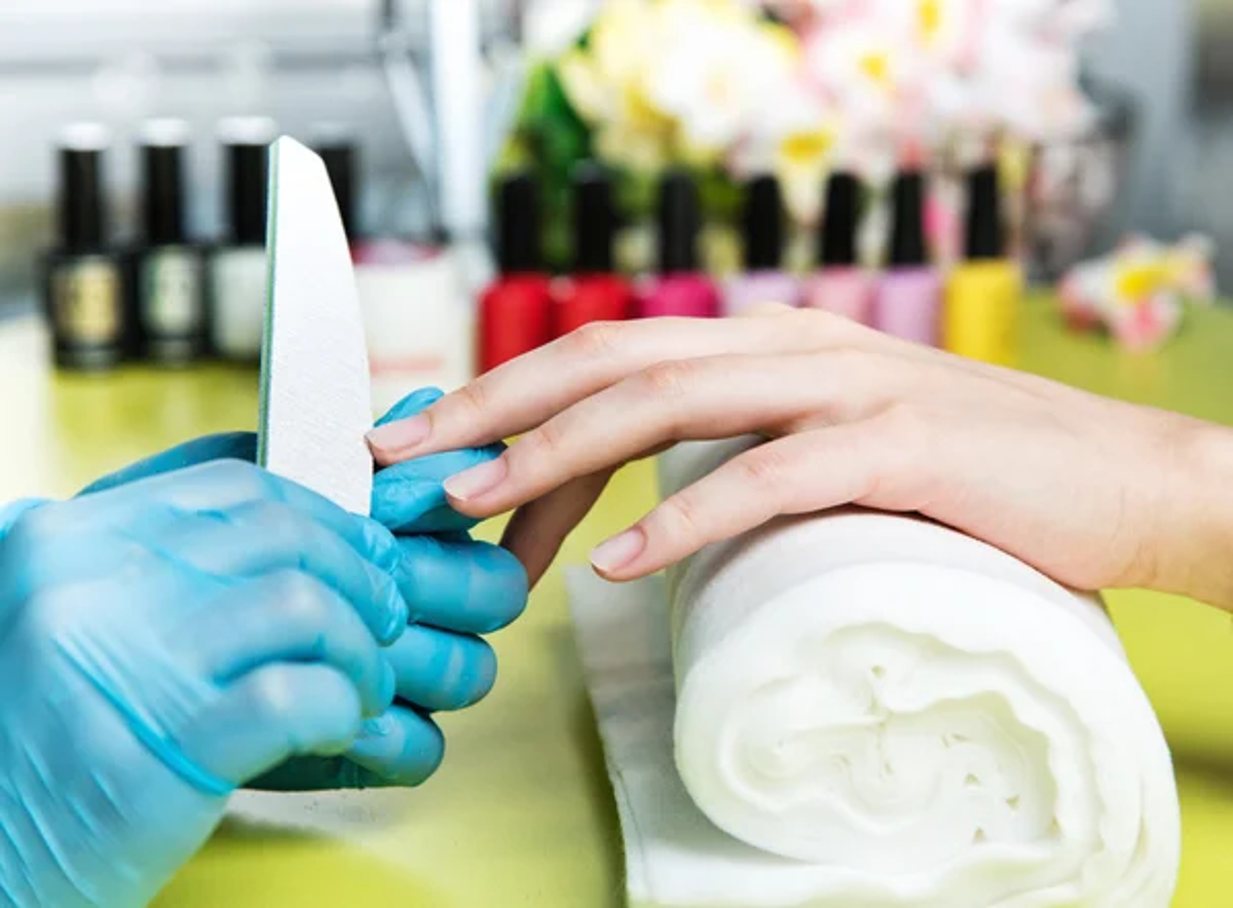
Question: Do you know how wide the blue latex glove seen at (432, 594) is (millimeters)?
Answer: 104 mm

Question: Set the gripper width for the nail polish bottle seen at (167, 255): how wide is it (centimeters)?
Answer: 2.4 cm

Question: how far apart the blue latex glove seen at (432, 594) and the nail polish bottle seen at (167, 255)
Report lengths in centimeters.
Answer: 40.8 cm

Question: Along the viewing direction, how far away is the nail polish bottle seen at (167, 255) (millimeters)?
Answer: 978 mm

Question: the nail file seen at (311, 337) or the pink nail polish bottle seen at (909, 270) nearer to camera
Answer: the nail file

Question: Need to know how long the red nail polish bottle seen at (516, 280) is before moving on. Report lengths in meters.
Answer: 0.067 m

